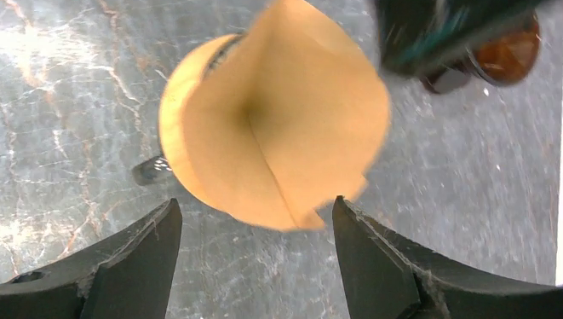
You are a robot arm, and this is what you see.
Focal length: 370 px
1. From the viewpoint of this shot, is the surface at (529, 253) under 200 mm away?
Nope
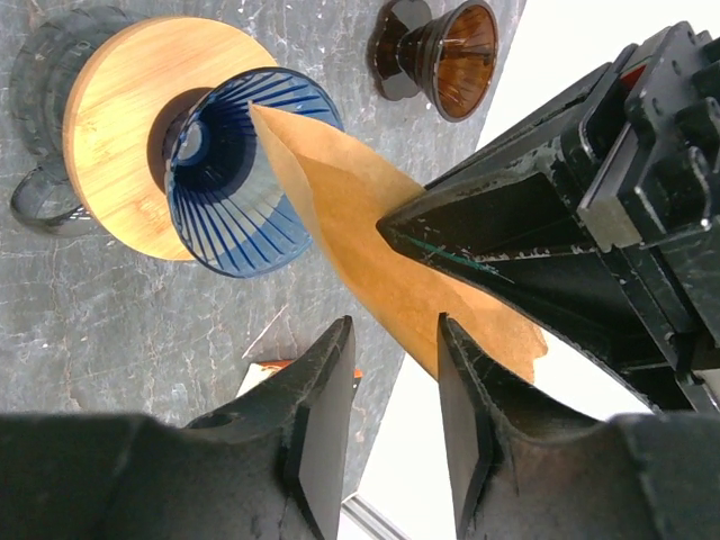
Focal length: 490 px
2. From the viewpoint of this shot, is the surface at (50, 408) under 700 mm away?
Yep
